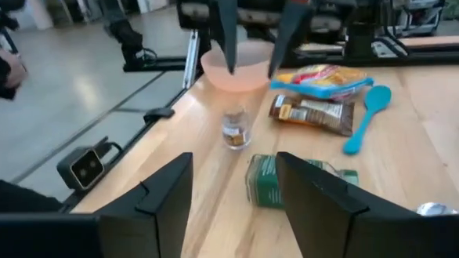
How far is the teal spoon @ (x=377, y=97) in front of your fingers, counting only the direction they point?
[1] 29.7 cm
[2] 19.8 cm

[1]

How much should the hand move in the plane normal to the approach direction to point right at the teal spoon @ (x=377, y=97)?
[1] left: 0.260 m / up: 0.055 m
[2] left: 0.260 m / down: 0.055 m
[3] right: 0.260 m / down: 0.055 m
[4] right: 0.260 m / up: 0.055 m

[3]

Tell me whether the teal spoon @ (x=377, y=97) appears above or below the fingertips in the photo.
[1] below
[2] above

[2]

